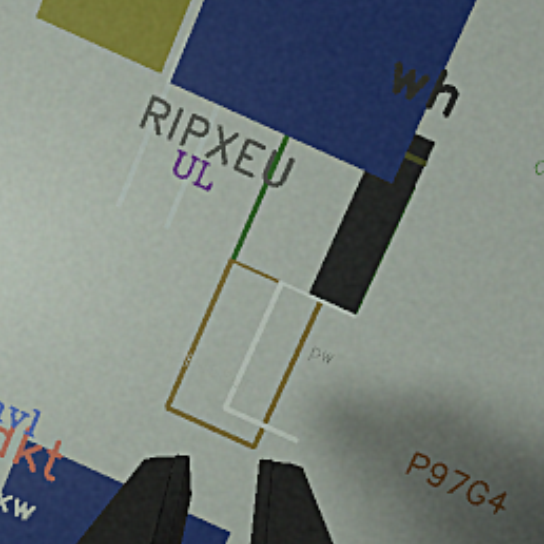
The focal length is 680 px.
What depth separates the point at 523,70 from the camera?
131mm

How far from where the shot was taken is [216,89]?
136 mm

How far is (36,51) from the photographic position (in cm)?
13.9

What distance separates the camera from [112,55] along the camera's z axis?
138mm

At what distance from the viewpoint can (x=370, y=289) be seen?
0.137 metres

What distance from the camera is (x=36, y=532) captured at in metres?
0.148
